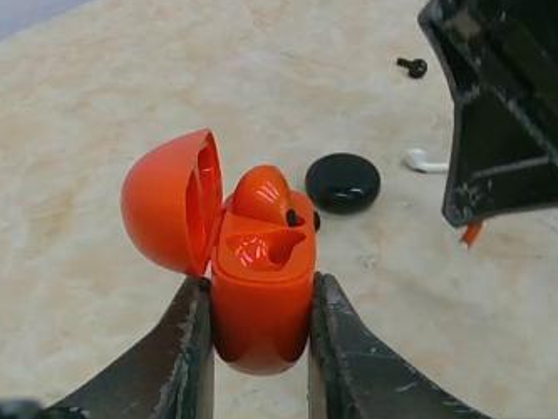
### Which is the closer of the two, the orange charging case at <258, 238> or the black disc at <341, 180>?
the orange charging case

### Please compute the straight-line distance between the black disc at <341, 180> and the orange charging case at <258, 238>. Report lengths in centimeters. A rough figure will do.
29 cm

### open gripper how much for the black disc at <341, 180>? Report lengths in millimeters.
47 mm

